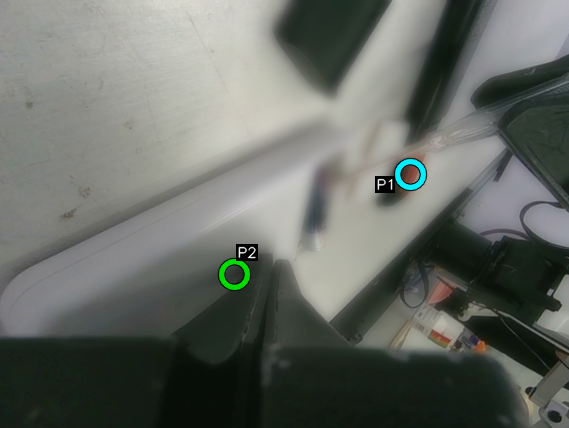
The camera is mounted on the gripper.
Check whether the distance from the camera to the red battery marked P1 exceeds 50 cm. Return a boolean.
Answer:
False
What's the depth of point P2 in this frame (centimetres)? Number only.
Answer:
13.7
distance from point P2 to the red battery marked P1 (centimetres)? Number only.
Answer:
16.9
